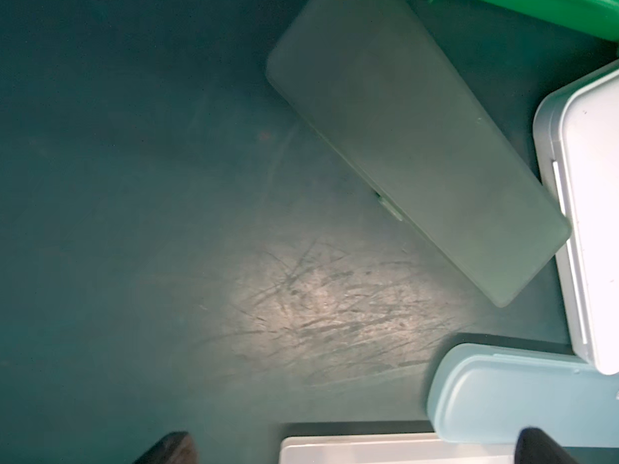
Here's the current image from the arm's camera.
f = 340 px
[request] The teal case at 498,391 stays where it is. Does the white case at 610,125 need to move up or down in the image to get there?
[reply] down
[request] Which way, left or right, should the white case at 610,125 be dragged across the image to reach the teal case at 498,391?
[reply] left
